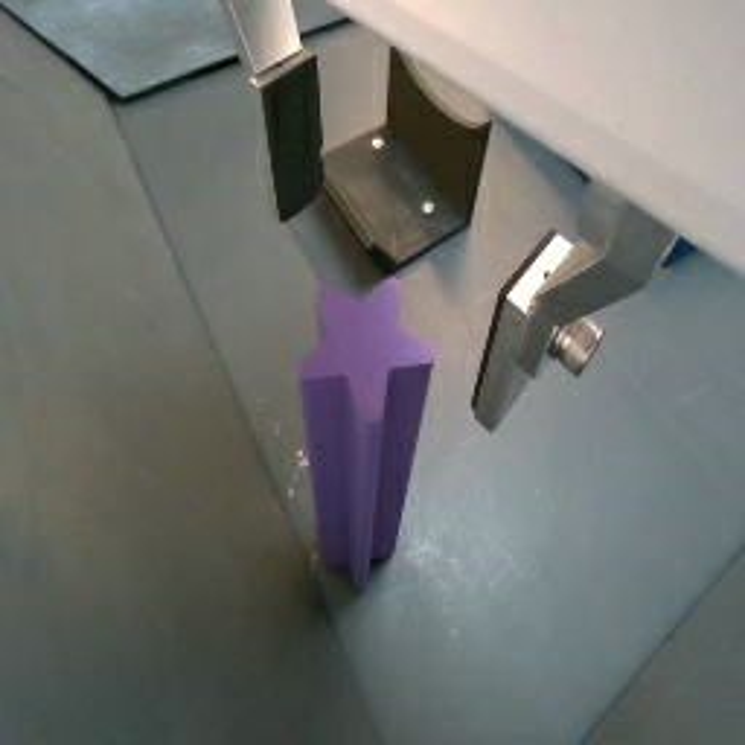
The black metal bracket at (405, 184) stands 5.9 centimeters high.
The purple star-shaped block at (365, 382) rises 14.9 centimeters from the work surface.
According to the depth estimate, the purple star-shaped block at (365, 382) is 13.9 centimeters from the camera.
